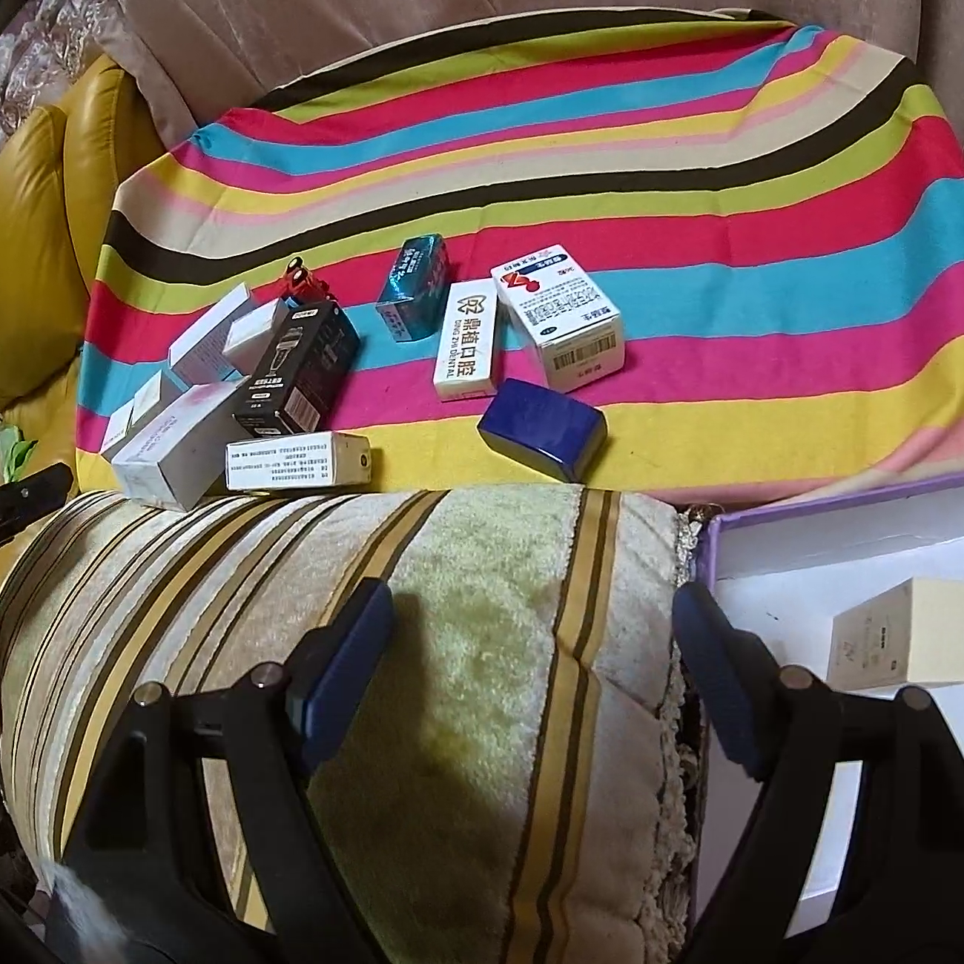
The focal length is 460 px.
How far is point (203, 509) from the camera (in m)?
0.191
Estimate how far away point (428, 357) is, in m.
0.252
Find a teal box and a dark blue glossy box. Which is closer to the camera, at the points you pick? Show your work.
Teal box: pixel (416, 286), depth: about 24.1 cm
Dark blue glossy box: pixel (543, 429), depth: about 18.9 cm
Depths: 18.9 < 24.1
Closer: dark blue glossy box
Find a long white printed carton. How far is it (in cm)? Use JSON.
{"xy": [297, 460], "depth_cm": 18.7}
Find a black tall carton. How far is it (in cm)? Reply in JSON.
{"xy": [301, 368], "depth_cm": 21.7}
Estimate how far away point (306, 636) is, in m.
0.085
